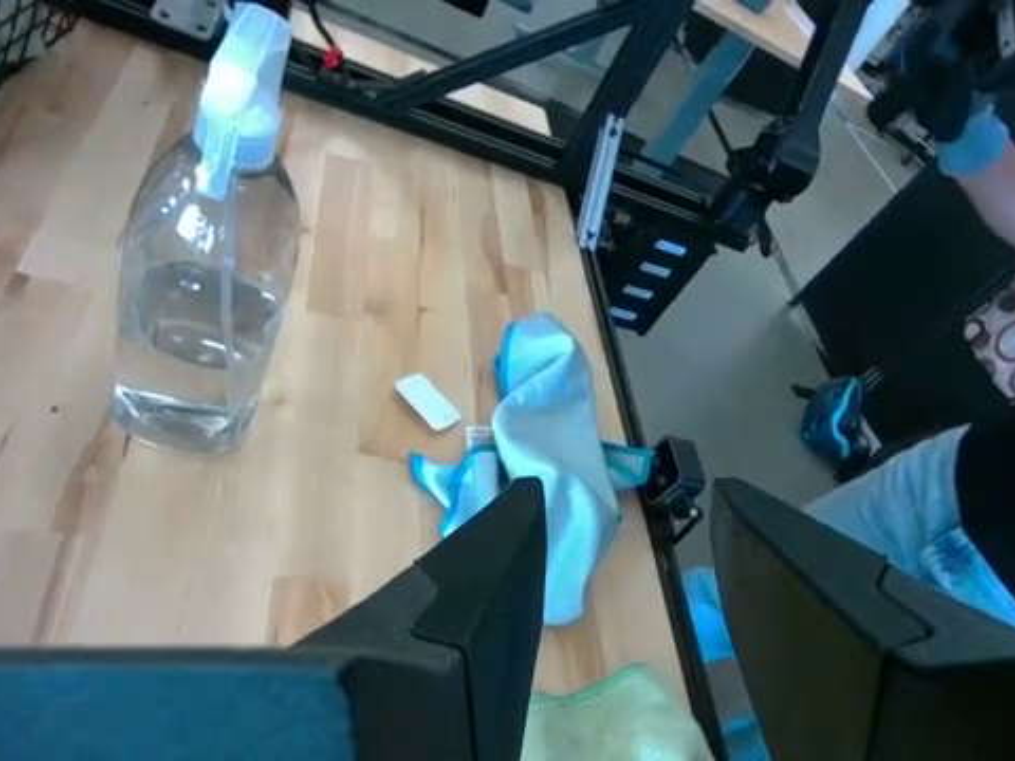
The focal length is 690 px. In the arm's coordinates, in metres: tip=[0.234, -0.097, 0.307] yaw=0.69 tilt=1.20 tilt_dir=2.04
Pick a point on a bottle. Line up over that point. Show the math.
Bottle: at (212, 229)
Going straight down, the gripper lands: below the picture
Gap right in the picture ≈ -0.114 m
Gap up in the picture ≈ 0.201 m
Picture right, in the arm's axes = (cos(yaw), sin(yaw)) = (cos(0.69), sin(0.69)) = (0.771, 0.637)
Picture up, in the arm's axes = (-sin(yaw), cos(yaw)) = (-0.637, 0.771)
Move = gap right × picture right + gap up × picture up = -0.114 × (0.771, 0.637) + 0.201 × (-0.637, 0.771) = (-0.216, 0.082) m
Target = tip + move = (0.234, -0.097) + (-0.216, 0.082) = (0.018, -0.015) m
Distance to move = √((-0.216)² + 0.082²) = 0.231 m
Lined up to begin with (within 0.02 m)? 0.231 ≥ 0.02, so no
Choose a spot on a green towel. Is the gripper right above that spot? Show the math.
Green towel: at (616, 721)
Going straight down, the gripper lands: below the picture
Gap right in the picture ≈ 0.182 m
Gap up in the picture ≈ 0.088 m
Picture right, in the arm's axes = (cos(yaw), sin(yaw)) = (cos(0.69), sin(0.69)) = (0.771, 0.637)
Picture up, in the arm's axes = (-sin(yaw), cos(yaw)) = (-0.637, 0.771)
Move = gap right × picture right + gap up × picture up = 0.182 × (0.771, 0.637) + 0.088 × (-0.637, 0.771) = (0.084, 0.184) m
Target = tip + move = (0.234, -0.097) + (0.084, 0.184) = (0.318, 0.087) m
Distance to move = √(0.084² + 0.184²) = 0.202 m
Lined up (within 0.02 m)? 0.202 ≥ 0.02, so no
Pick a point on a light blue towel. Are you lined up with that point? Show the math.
Light blue towel: at (546, 444)
Going straight down, the gripper lands: below the picture
Gap right in the picture ≈ 0.115 m
Gap up in the picture ≈ 0.262 m
Picture right, in the arm's axes = (cos(yaw), sin(yaw)) = (cos(0.69), sin(0.69)) = (0.771, 0.637)
Picture up, in the arm's axes = (-sin(yaw), cos(yaw)) = (-0.637, 0.771)
Move = gap right × picture right + gap up × picture up = 0.115 × (0.771, 0.637) + 0.262 × (-0.637, 0.771) = (-0.078, 0.275) m
Target = tip + move = (0.234, -0.097) + (-0.078, 0.275) = (0.156, 0.178) m
Distance to move = √((-0.078)² + 0.275²) = 0.286 m
Lined up (within 0.02 m)? 0.286 ≥ 0.02, so no
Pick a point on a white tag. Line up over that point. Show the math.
White tag: at (419, 392)
Going straight down, the gripper lands: below the picture
Gap right in the picture ≈ 0.023 m
Gap up in the picture ≈ 0.305 m
Picture right, in the arm's axes = (cos(yaw), sin(yaw)) = (cos(0.69), sin(0.69)) = (0.771, 0.637)
Picture up, in the arm's axes = (-sin(yaw), cos(yaw)) = (-0.637, 0.771)
Move = gap right × picture right + gap up × picture up = 0.023 × (0.771, 0.637) + 0.305 × (-0.637, 0.771) = (-0.177, 0.250) m
Target = tip + move = (0.234, -0.097) + (-0.177, 0.250) = (0.057, 0.153) m
Distance to move = √((-0.177)² + 0.250²) = 0.306 m
Lined up to begin with (within 0.02 m)? 0.306 ≥ 0.02, so no
